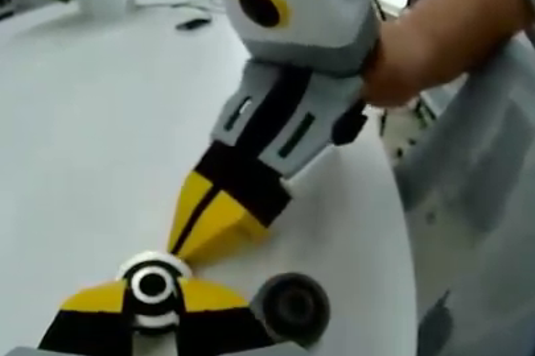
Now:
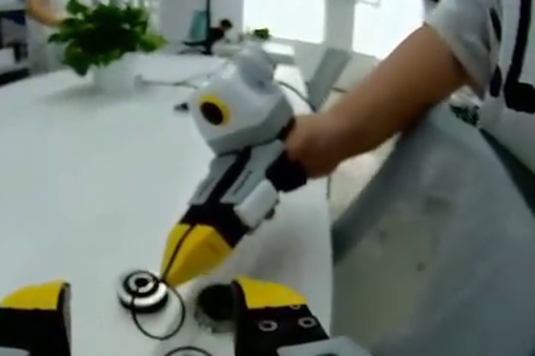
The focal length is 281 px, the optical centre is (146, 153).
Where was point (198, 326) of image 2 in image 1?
hidden
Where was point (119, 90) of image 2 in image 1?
[110, 15]
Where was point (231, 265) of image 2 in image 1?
[289, 233]
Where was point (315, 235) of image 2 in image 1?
[379, 184]
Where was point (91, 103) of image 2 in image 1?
[80, 32]
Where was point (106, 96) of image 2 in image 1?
[96, 23]
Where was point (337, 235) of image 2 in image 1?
[399, 184]
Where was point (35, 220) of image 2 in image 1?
out of view
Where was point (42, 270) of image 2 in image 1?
[7, 258]
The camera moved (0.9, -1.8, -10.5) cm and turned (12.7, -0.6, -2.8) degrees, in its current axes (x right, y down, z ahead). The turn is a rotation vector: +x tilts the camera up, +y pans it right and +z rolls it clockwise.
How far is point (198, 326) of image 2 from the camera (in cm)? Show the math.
Same point in image 1: hidden, so can't triangulate
Depth: about 19.2 cm
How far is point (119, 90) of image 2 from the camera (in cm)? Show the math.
Same point in image 1: (110, 15)
Lens distortion: too large to triangulate
Depth: about 86.3 cm
